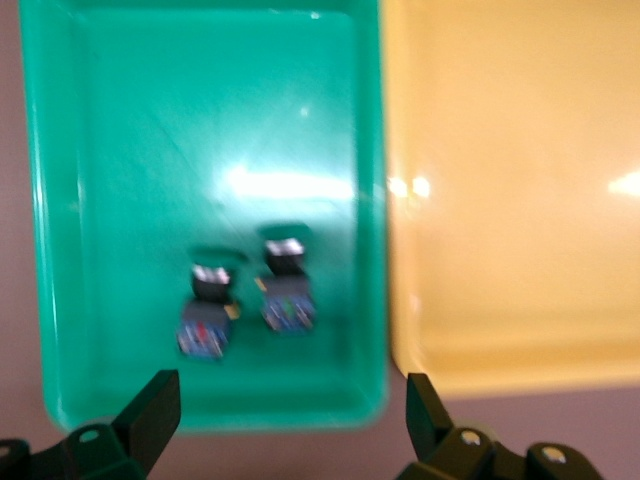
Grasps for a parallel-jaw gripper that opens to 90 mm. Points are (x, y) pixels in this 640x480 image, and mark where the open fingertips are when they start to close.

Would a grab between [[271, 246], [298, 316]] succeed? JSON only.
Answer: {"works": false, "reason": "too_narrow"}

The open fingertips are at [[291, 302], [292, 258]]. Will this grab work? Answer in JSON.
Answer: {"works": false, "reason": "too_narrow"}

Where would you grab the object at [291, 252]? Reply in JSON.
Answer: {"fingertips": [[247, 288], [322, 275]]}

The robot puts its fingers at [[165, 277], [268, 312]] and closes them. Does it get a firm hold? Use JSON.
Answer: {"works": false, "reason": "blocked"}

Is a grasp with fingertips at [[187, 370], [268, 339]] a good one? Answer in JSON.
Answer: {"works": false, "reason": "slips"}

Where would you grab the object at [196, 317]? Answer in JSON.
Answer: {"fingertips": [[177, 295], [251, 314]]}

